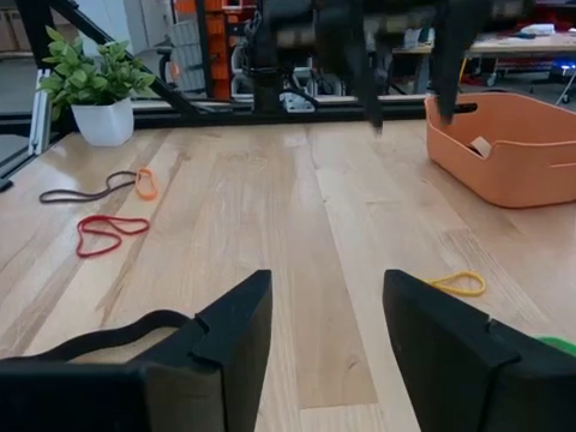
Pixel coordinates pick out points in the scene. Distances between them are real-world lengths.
[request] Measure the spot at (7,271) to the spot at (163,172), straight line.
[reply] 227mm
[request] What's the front-to-back distance from the spot at (265,288) to the spot at (163,172), relative to the camera?
[reply] 432mm
[request] What's the distance to the spot at (549,203) from the camera position?
[reply] 420mm
[request] Estimate depth: the spot at (132,233).
[reply] 393mm
[request] Who's farther from the camera here, the spot at (401,340) or the spot at (238,246)?
[reply] the spot at (238,246)
